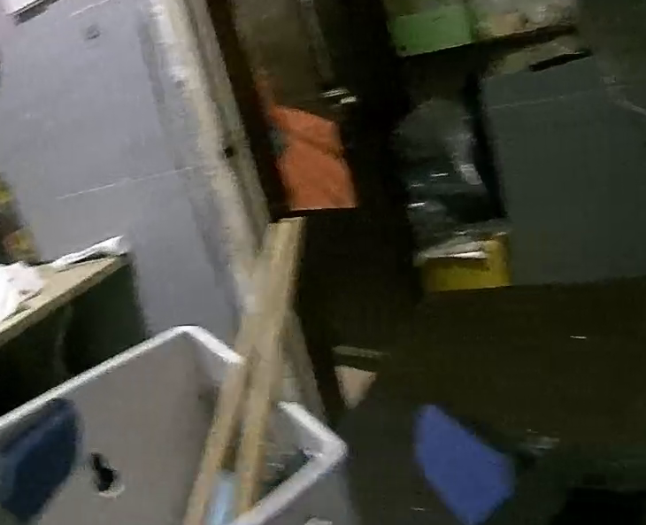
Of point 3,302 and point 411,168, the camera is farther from point 411,168.
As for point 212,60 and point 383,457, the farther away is point 212,60.
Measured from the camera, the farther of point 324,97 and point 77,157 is point 324,97.
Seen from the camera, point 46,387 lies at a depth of 116.5 cm.
